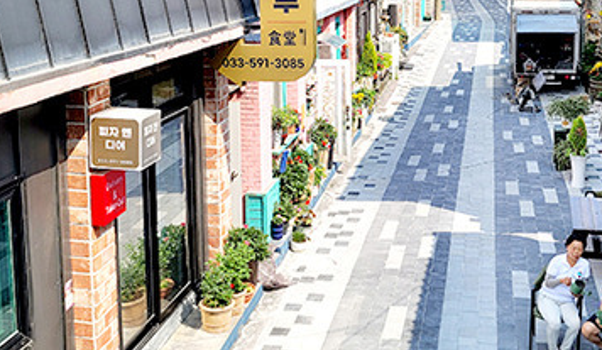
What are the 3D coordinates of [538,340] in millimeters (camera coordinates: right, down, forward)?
(2657, 1852, 10375)

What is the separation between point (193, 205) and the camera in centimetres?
1085

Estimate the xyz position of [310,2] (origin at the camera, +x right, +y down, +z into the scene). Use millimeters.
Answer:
(96, -1785, 9564)

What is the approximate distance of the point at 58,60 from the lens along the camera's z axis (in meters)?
6.32

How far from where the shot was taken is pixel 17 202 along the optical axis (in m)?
7.00

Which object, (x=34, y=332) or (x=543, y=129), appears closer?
(x=34, y=332)

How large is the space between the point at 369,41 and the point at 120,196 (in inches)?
773

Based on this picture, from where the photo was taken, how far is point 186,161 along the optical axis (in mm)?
10588

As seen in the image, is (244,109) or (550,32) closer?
(244,109)

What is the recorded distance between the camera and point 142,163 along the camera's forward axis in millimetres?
7525

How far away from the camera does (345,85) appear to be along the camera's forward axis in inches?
765

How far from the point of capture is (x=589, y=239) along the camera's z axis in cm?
1314

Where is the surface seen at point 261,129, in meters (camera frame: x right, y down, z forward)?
(-0.53, -0.61, 12.48)

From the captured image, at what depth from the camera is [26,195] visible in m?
7.07

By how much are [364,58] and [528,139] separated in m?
6.83

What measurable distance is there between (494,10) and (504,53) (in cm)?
2265

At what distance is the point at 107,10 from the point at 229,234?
15.6 ft

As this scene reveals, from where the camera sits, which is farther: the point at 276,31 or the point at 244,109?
the point at 244,109

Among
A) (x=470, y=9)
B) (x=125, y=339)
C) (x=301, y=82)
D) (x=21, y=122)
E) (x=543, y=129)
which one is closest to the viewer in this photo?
(x=21, y=122)

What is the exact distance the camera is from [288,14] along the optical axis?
9758mm

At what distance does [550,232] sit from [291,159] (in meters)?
4.26

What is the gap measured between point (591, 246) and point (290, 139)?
507cm

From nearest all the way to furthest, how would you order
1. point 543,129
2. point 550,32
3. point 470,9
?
point 543,129 < point 550,32 < point 470,9
